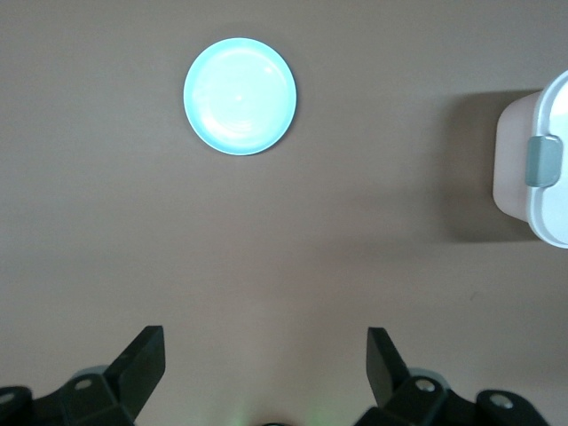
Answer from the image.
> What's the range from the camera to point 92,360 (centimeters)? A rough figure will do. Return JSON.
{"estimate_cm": 67}
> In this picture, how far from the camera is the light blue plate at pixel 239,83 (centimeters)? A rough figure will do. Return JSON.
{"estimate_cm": 57}
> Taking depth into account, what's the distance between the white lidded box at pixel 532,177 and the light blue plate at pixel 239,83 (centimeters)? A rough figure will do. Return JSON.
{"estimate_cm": 45}
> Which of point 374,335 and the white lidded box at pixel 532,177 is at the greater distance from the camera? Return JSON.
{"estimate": "white lidded box at pixel 532,177"}
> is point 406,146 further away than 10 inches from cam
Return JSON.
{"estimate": true}
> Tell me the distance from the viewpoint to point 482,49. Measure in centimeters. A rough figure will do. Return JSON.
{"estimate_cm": 56}
